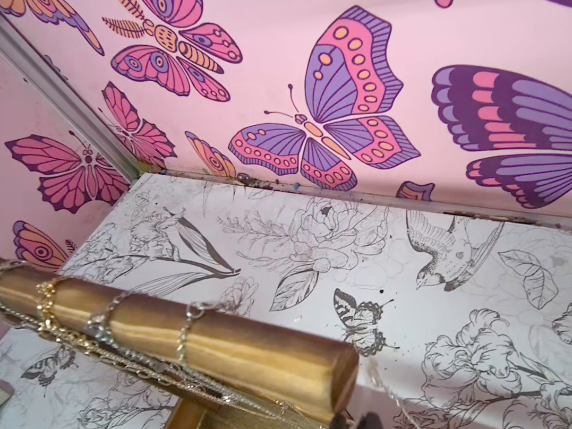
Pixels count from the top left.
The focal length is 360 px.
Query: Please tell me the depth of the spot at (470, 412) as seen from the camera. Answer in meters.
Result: 0.267
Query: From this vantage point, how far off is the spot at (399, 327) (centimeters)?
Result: 33.8
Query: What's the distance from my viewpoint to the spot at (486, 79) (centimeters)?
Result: 29.4
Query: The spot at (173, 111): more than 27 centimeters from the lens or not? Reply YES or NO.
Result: YES.
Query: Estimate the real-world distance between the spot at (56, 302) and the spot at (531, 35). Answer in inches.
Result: 13.2
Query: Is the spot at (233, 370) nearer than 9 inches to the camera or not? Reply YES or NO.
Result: YES.
